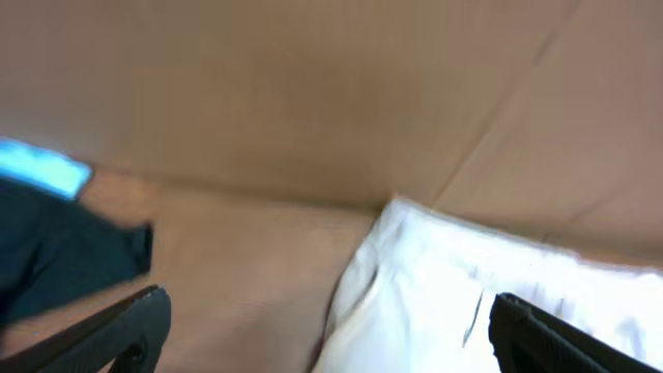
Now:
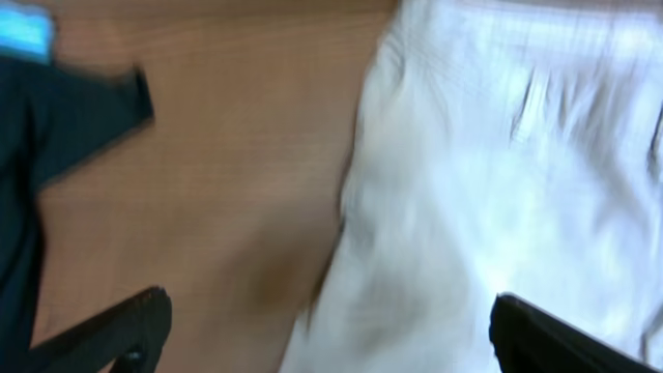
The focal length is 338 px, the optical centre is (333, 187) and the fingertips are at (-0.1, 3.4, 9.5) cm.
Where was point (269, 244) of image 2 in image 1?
out of view
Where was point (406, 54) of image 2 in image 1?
[380, 260]
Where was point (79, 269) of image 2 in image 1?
out of view
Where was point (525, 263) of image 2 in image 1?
out of view
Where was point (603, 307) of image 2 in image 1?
out of view
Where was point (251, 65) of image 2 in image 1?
[248, 237]
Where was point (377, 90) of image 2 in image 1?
[353, 284]
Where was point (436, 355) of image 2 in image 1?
out of view
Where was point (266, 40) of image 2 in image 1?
[266, 219]
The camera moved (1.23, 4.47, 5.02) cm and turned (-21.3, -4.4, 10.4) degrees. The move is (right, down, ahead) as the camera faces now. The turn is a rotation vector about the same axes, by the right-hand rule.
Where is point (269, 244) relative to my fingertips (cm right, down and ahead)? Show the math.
In image 1: out of view, so can't triangulate
Depth ≈ 25.9 cm
Right of the camera = (x - centre x) * depth / focal length = (269 - 333) * 25.9 / 338 = -4.9 cm
Down from the camera = (y - centre y) * depth / focal length = (244 - 187) * 25.9 / 338 = 4.4 cm
From the fingertips = (right, down, depth) - fingertips = (-4.9, 4.4, 25.9) - (-0.1, 3.4, 9.5) = (-4.8, 1.0, 16.4) cm
Between the fingers? no
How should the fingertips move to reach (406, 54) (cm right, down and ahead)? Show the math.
In image 1: (380, 260)
Lens distortion: small
Without the rotation = (380, 260) rotated by (21.3, 4.4, -10.4) degrees = (408, 121)
Parallax in y = 121 - 54 = 67 px
Pixels from centre = 121 - 187 = -66 px
Depth = (focal length * move down - pixels from centre * move ahead) / parallax = (338 * 4.47 - (-66) * 5.02) / 67 = (1510.86 - (-331.32)) / 67 = 1842.18 / 67 = 27.5 cm
Right of the camera = (x - centre x) * depth / focal length = (406 - 333) * 27.5 / 338 = 5.9 cm
Down from the camera = (y - centre y) * depth / focal length = (54 - 187) * 27.5 / 338 = -10.8 cm
From the fingertips = (right, down, depth) - fingertips = (5.9, -10.8, 27.5) - (-0.1, 3.4, 9.5) = (6.0, -14.2, 18.0) cm
Between the fingers? no
